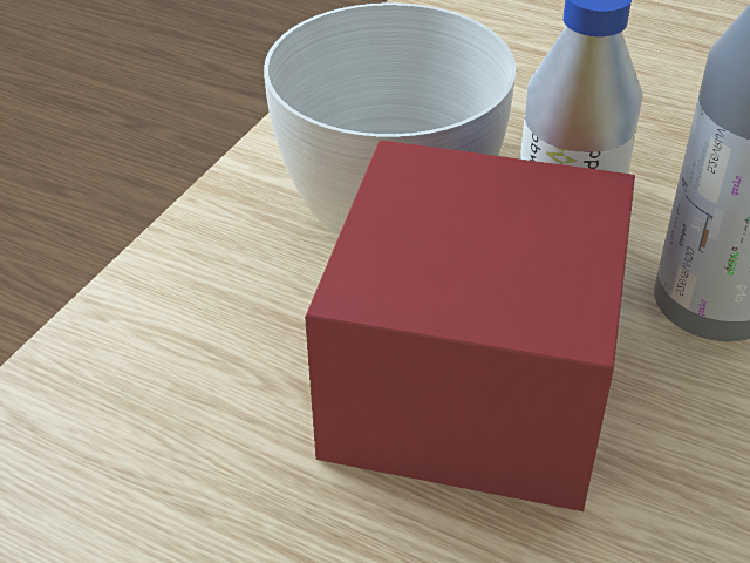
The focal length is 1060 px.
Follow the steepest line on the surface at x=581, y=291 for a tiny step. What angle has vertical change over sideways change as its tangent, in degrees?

About 0°.

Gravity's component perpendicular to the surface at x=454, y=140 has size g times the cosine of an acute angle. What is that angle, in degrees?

About 89°.

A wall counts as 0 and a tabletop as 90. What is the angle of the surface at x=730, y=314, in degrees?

About 0°.

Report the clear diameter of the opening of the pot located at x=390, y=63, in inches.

About 5.4 in.

